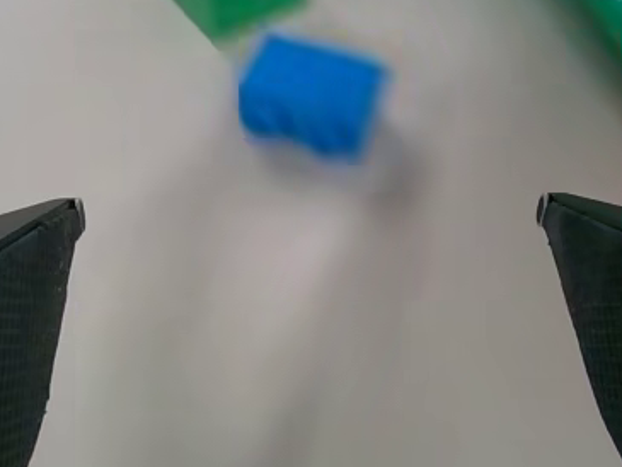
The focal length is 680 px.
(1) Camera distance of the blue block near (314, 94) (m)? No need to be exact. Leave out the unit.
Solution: 0.16
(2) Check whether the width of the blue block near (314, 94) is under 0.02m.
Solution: No
